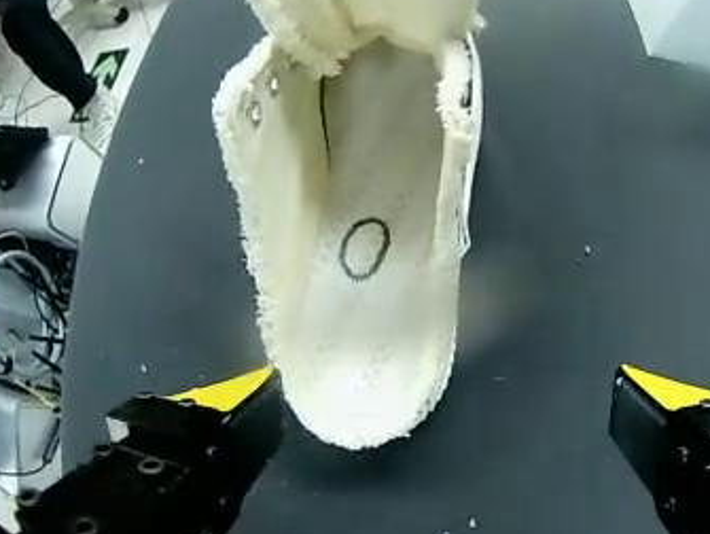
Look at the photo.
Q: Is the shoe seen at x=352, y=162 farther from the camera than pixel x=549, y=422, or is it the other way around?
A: the shoe seen at x=352, y=162
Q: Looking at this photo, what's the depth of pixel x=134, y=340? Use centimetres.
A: 22.9 cm
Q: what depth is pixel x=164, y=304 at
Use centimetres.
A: 23.3 cm
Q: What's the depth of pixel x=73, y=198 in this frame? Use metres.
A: 0.834 m
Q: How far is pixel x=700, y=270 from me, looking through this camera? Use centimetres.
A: 21.0 cm
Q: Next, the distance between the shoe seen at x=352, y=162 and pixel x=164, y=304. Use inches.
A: 5.1 in
